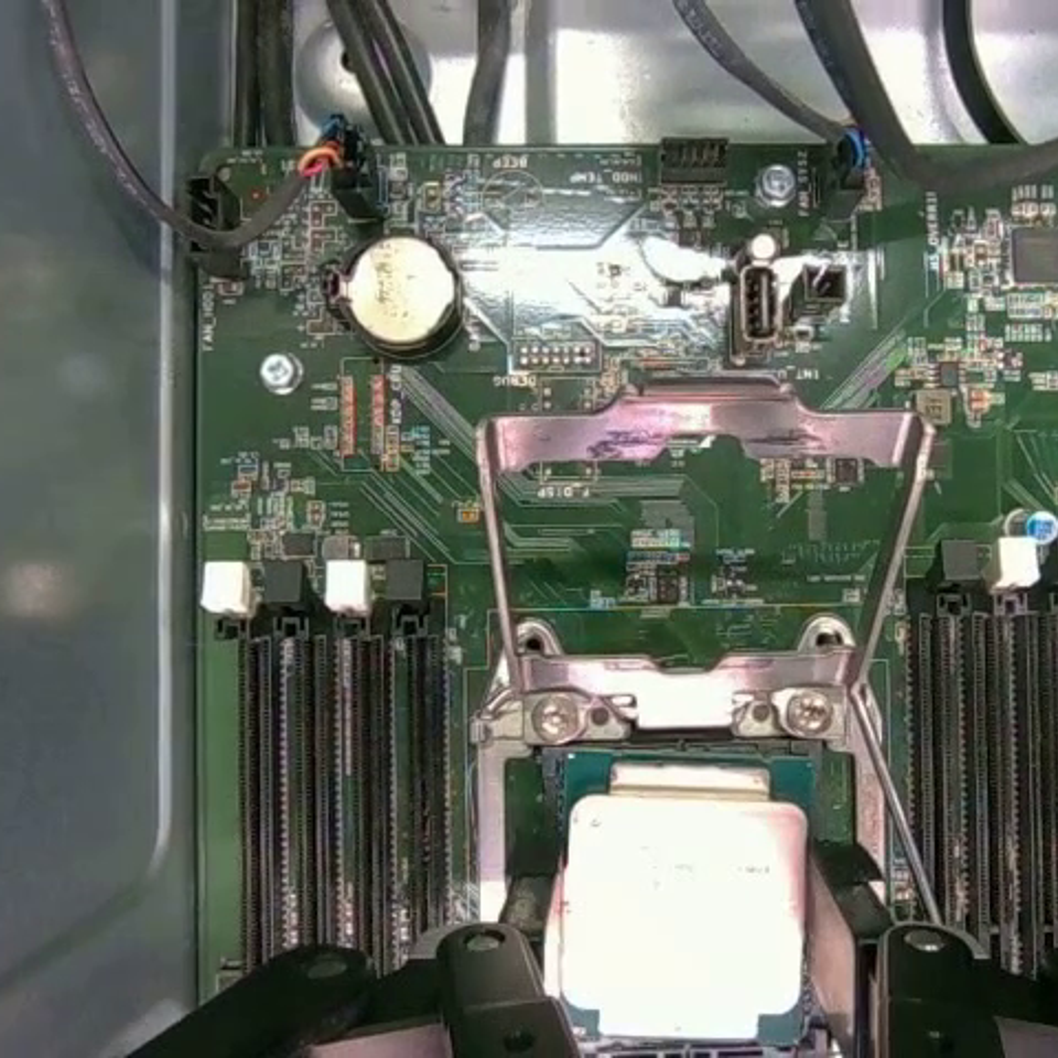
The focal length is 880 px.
If the round silver battery at <402, 294> tows the cpu at <673, 904> behind it, which way is the pair heading in the image, right or left? Answer: Left.
Which side of the cpu at <673, 904>, right or left from the camera's view, can a gripper come in from sideways with no risk of bumping the round silver battery at <402, 294>? Answer: Right.
Picture a shutter sliding up over the image from the bottom. Which gets covered first: the round silver battery at <402, 294> or the cpu at <673, 904>? Answer: The cpu.
